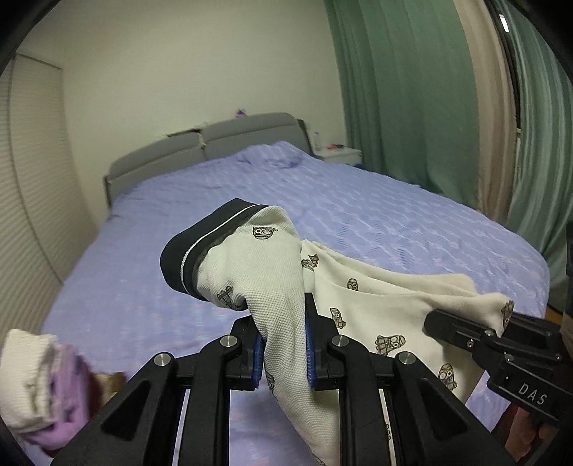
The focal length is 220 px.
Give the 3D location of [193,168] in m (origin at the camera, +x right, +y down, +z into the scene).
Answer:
(-0.669, -0.564, 1.484)

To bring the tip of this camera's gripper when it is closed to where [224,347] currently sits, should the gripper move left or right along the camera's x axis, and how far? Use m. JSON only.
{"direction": "left", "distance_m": 0.022}

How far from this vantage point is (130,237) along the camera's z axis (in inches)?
33.61

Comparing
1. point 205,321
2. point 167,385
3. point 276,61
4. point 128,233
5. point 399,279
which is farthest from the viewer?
point 276,61

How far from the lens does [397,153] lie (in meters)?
1.632

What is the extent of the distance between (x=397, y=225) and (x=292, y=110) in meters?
1.852

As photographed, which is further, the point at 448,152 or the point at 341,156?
the point at 341,156

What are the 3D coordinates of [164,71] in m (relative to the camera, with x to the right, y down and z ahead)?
(-1.077, -1.559, 1.322)

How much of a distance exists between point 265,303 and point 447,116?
1.709m

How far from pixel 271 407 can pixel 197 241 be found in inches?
11.83

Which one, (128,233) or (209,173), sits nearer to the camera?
(128,233)

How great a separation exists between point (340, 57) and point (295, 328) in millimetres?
2592

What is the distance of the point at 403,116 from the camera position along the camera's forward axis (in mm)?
1374

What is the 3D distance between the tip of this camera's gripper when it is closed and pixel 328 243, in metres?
0.485

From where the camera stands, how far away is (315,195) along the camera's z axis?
0.870 meters

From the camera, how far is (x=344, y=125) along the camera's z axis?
217.8cm

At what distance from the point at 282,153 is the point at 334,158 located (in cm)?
92.6

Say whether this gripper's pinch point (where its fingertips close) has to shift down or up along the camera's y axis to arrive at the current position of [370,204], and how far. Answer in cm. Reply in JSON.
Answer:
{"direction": "up", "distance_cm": 18.0}

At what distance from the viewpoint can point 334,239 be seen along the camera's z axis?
0.609 m

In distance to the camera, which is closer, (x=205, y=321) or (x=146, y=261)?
(x=205, y=321)

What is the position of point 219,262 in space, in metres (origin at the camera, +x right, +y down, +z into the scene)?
(-0.032, 0.009, 0.107)

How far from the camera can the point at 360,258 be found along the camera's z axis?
1.734 ft

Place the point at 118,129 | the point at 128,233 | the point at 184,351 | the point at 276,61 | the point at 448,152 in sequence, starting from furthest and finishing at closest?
the point at 276,61 > the point at 118,129 > the point at 448,152 > the point at 128,233 > the point at 184,351

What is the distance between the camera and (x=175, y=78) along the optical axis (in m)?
1.400

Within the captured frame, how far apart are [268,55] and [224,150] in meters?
1.134

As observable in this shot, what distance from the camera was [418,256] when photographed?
496mm

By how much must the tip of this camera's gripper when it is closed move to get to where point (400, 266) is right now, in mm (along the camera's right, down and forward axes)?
(285, 19, 351)
